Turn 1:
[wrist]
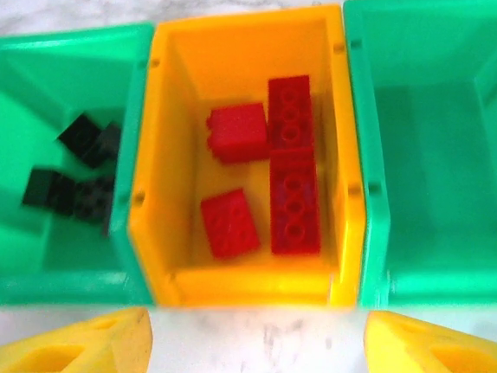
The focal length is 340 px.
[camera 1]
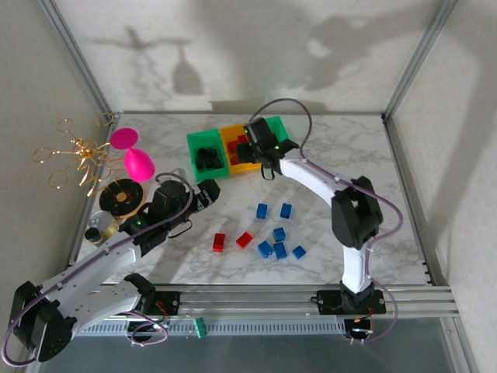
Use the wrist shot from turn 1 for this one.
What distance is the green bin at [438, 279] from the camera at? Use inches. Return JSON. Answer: {"result_in": 7.1}
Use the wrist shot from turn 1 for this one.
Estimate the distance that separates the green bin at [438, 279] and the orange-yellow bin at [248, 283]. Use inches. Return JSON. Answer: {"result_in": 4.1}
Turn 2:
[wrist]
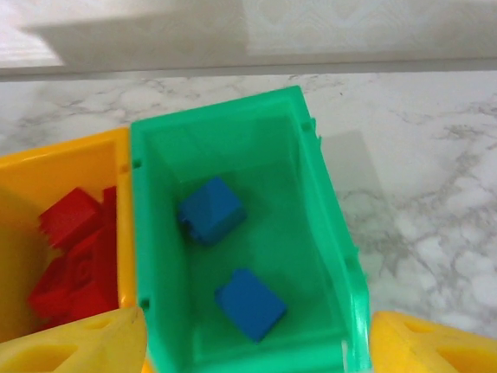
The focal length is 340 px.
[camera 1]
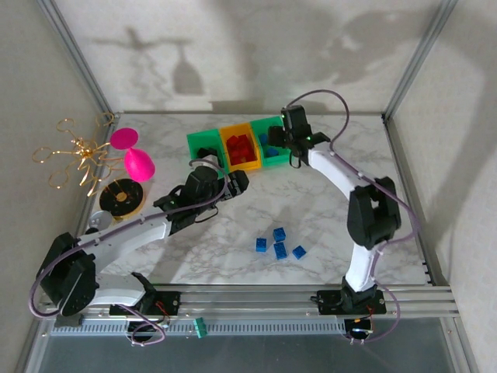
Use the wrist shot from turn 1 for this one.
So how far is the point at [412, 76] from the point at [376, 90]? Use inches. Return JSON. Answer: {"result_in": 1.0}
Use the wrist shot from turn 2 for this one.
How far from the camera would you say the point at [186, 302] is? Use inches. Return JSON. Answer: {"result_in": 9.4}
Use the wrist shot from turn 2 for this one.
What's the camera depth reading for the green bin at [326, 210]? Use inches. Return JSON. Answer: {"result_in": 7.6}
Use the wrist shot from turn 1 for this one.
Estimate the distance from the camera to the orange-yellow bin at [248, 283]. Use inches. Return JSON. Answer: {"result_in": 7.7}
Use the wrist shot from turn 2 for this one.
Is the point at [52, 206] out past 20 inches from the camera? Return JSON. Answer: {"result": false}
